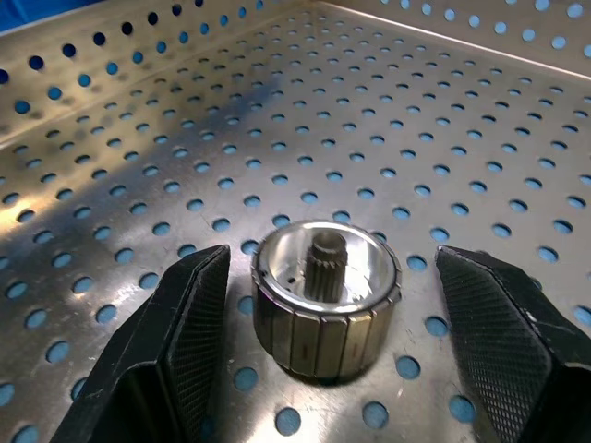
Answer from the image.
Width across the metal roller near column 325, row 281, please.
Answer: 32mm, roughly.
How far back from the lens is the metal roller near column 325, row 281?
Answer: That's 83mm.
